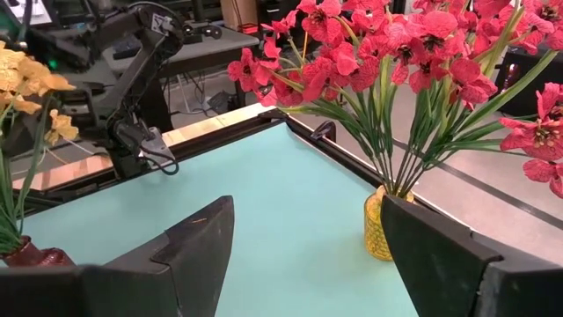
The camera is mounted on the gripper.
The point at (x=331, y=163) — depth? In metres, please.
0.592 metres
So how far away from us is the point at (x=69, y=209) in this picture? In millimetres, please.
517 millimetres
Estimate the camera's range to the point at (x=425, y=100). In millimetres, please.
239 millimetres
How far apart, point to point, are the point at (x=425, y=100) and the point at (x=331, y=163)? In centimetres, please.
35.9 centimetres
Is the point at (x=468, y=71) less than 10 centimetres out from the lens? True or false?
false
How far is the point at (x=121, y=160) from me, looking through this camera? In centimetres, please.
54.9 centimetres
